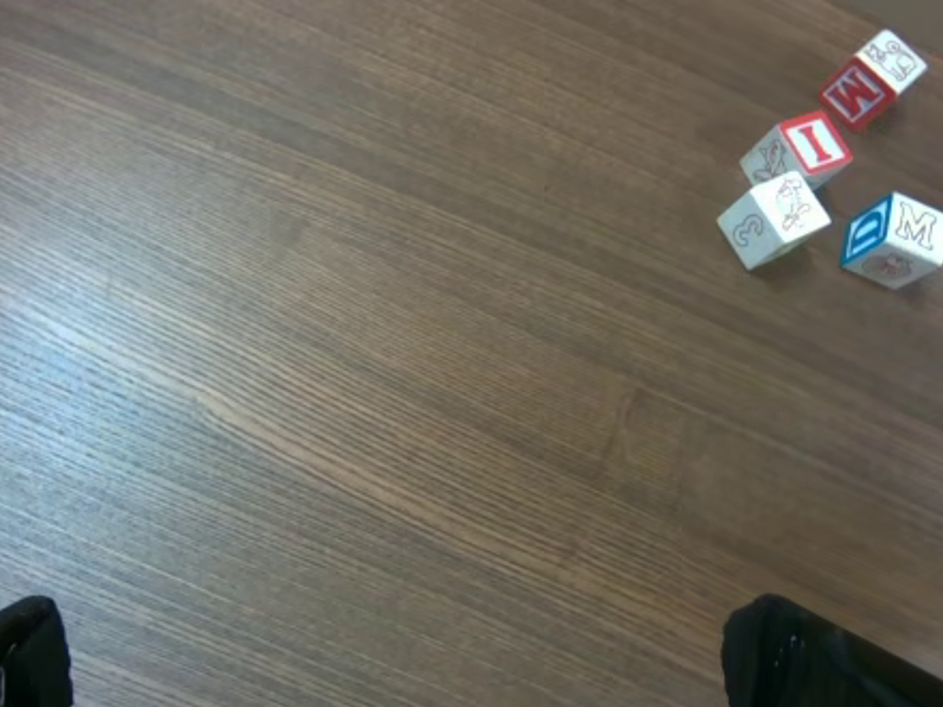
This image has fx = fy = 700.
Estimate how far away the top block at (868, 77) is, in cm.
34.4
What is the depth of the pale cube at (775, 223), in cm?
31.5
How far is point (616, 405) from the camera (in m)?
0.304
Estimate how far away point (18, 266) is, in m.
0.279
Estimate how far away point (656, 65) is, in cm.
36.6
